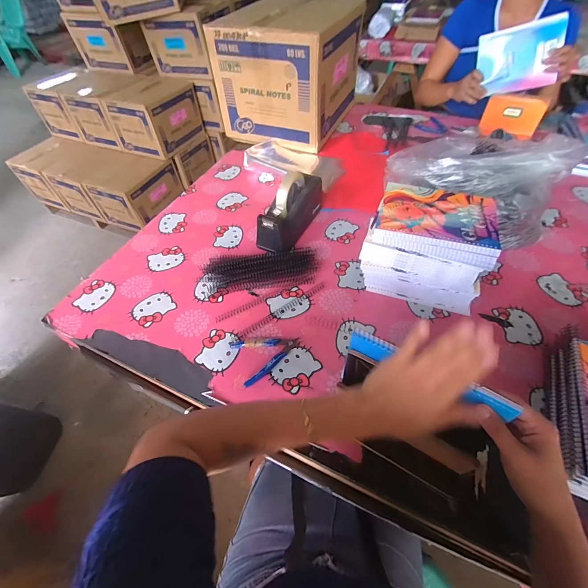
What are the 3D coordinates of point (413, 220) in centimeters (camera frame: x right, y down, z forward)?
(21.3, -13.1, 53.5)

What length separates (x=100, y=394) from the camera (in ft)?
4.713

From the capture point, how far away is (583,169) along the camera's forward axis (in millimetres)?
844

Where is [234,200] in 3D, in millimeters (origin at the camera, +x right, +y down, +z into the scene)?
(-167, -262, 841)

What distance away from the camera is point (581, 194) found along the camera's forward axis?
811 millimetres

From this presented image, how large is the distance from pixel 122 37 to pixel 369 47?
1599 millimetres

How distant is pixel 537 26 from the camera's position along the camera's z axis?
2.923ft

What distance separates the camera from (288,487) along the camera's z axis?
61.7 cm

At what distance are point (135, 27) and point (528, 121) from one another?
2.338 meters

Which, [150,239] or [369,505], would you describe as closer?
[369,505]

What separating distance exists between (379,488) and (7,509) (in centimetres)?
161.3

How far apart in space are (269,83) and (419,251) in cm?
70.9

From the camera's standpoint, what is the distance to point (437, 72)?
118.4 cm

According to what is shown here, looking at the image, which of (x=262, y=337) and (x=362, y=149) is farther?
(x=362, y=149)

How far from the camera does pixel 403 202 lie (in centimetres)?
56.7

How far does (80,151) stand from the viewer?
6.553 feet

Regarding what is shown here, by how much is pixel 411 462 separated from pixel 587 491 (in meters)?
0.212

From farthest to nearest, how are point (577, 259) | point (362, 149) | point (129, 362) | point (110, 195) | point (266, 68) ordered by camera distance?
point (110, 195), point (362, 149), point (266, 68), point (577, 259), point (129, 362)

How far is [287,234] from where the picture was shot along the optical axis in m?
0.671

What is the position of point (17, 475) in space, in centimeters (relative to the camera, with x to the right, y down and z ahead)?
(-112.4, 73.9, 121.7)

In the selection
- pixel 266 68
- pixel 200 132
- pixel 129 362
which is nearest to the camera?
pixel 129 362

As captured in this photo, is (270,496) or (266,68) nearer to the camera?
(270,496)

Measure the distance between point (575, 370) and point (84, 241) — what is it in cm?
258.2
